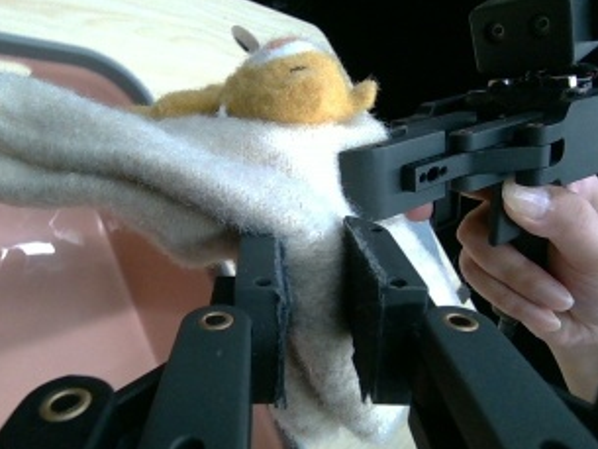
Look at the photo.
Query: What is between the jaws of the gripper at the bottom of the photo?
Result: A light grey cloth
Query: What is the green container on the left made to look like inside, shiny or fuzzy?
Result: It's pink, not green, and looks shiny
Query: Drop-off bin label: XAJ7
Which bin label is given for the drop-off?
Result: The drop-off bin label is XAJ7.
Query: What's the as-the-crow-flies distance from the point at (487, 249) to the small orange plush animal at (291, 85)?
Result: Just about 12.5 cm.
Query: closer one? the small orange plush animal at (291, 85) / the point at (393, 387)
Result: The point at (393, 387) is closer.
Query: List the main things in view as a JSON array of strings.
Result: ["light grey cloth", "orange-brown plush toy", "pink container", "black gripper jaws", "second black gripper device", "human hand", "light wooden surface"]
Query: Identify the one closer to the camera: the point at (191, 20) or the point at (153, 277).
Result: Pretty sure it's the point at (153, 277).
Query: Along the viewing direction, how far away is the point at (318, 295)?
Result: Its depth is about 9.4 cm.
